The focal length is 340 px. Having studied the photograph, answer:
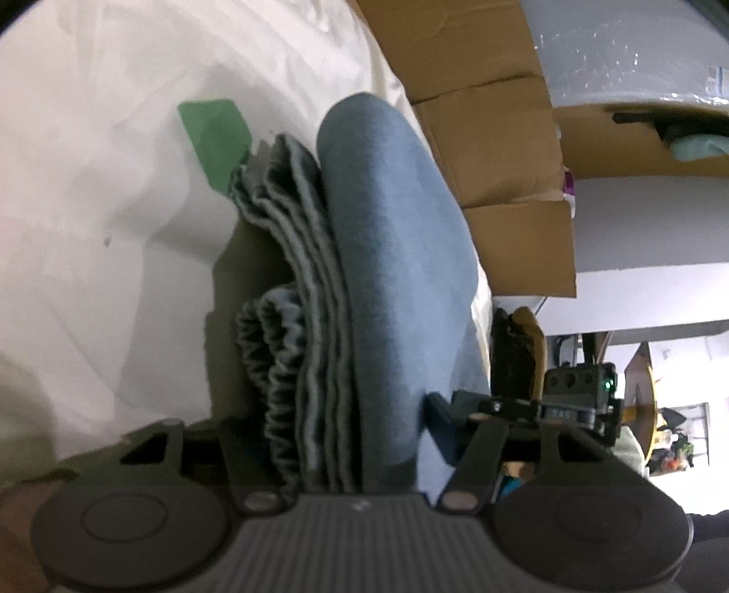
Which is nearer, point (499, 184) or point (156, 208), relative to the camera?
point (156, 208)

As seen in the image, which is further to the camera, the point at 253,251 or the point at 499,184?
the point at 499,184

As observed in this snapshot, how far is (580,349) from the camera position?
1.03 metres

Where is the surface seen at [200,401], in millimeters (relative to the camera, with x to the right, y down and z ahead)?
(-57, 28, 108)

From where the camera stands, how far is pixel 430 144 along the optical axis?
0.46 m

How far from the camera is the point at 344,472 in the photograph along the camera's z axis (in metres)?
0.10

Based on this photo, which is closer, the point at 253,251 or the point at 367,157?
the point at 367,157

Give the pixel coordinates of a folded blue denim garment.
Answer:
[392, 237]

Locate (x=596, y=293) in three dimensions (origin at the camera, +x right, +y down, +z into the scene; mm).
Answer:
(517, -66, 606)

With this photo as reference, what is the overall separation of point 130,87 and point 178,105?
2.4cm

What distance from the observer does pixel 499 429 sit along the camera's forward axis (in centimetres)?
8.3

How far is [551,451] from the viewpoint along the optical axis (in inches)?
2.76

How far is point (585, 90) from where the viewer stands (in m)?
0.35

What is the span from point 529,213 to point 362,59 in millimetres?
383

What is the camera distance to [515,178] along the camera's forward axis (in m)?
0.46

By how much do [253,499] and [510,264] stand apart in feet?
2.04

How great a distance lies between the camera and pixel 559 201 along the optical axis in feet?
1.47

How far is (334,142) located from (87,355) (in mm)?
108
